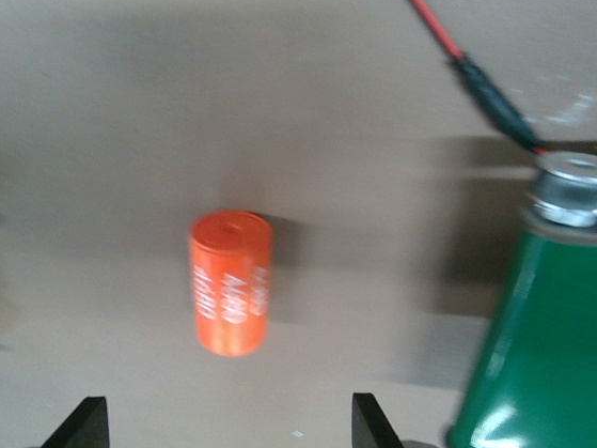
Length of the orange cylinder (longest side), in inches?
4 inches
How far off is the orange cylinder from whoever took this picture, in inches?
9 inches
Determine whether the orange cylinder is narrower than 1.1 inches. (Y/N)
N
